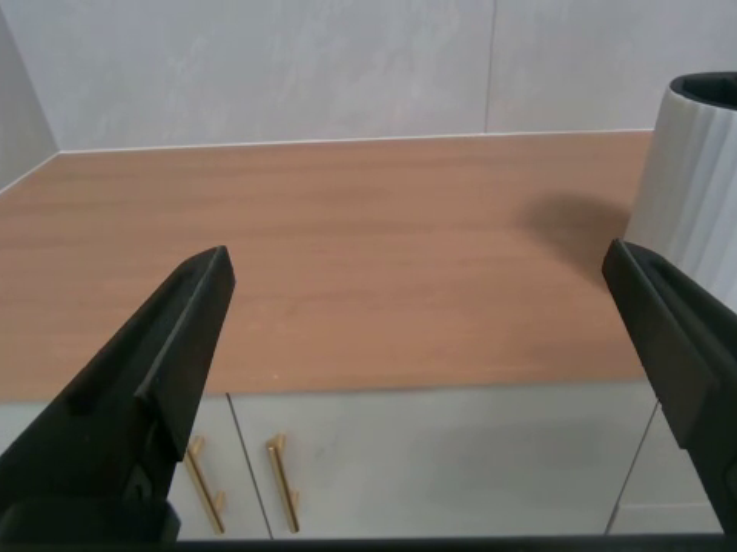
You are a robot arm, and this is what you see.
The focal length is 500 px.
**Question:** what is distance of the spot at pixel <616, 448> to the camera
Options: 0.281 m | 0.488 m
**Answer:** 0.488 m

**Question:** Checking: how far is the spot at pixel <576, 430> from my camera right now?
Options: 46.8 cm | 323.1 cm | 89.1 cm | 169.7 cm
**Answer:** 46.8 cm

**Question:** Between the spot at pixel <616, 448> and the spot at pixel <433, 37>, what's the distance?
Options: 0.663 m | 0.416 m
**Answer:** 0.663 m

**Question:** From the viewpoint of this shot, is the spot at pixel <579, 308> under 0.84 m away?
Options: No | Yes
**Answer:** Yes

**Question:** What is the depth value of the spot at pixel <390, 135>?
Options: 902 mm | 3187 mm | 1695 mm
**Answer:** 902 mm

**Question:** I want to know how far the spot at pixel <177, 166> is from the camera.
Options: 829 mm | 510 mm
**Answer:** 829 mm

